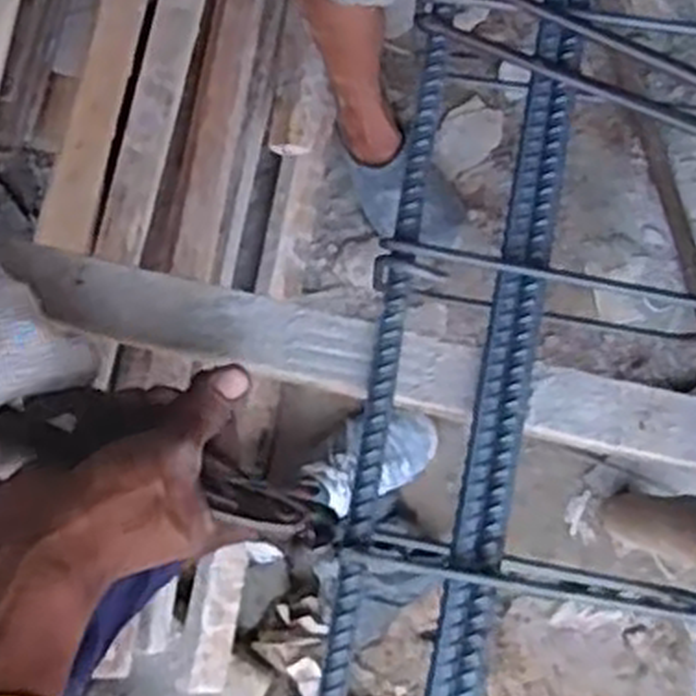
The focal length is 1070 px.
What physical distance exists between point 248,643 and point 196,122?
78.5cm

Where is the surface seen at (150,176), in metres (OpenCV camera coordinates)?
(-0.278, -0.243, 1.511)

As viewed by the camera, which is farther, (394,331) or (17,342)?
(394,331)

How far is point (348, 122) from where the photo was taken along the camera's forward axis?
1.515 metres

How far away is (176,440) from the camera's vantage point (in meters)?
0.510

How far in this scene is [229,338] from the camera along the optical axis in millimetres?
591

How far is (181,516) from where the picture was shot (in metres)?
0.499

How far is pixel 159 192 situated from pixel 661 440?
105.7 cm

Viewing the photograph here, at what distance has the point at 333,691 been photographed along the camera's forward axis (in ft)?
1.825

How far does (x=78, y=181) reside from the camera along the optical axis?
1483 millimetres

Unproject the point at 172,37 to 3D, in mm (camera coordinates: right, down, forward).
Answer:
(-255, -451, 1538)

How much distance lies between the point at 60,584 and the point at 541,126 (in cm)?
34.5

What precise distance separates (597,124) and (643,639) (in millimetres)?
786

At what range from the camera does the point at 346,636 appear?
55.8 centimetres

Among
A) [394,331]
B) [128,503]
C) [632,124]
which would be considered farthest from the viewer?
[632,124]

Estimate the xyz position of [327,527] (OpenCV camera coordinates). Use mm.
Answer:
(-10, 90, 554)

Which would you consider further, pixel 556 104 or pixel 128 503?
pixel 556 104

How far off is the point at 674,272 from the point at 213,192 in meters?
0.681

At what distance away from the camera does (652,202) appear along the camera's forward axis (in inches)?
62.54

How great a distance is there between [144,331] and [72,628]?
0.193m

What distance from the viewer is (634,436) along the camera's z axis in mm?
585

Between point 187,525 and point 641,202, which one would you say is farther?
point 641,202

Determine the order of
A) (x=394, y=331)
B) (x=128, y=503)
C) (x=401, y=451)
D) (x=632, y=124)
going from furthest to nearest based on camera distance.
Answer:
(x=632, y=124), (x=401, y=451), (x=394, y=331), (x=128, y=503)
